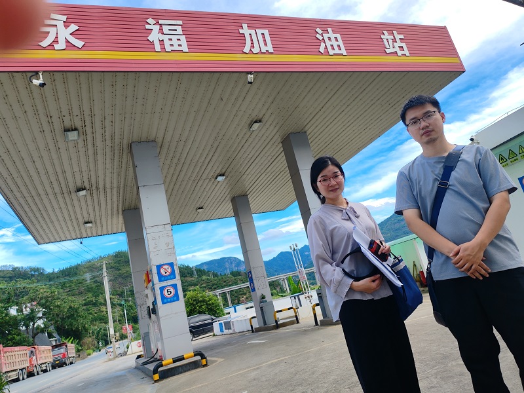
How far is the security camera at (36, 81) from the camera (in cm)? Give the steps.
Edge pixels: (36, 72), (41, 87)
True size ≈ 29.3 cm
Apparent size = sqrt((41 - 36)^2 + (87 - 72)^2) = 16 px
Focal length ≈ 410 px
Distance from the camera = focal length * true size / apparent size = 410 * 29.3 / 16 = 750.8 cm
